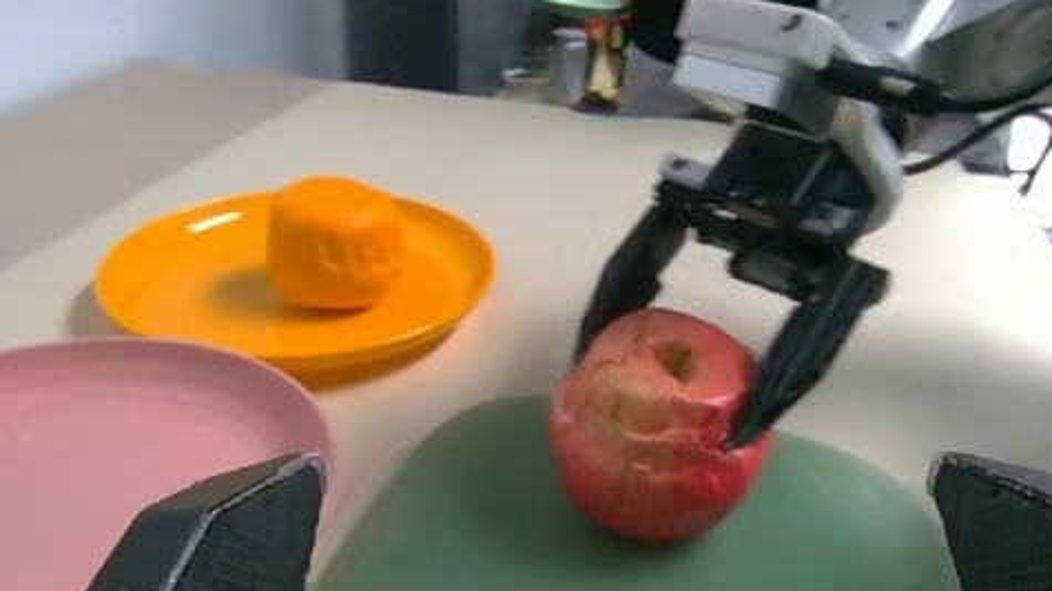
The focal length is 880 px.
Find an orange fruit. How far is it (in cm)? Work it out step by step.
Location: (335, 255)
Opposite edges: (269, 243), (401, 243)
Size in the image = 401 - 269 = 132 px
Real size: about 6.2 cm
Depth = focal length * real size / size in the image = 880 * 6.2 / 132 = 41.3 cm
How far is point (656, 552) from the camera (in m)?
0.303
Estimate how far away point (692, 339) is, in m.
0.294
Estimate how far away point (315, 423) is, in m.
0.322
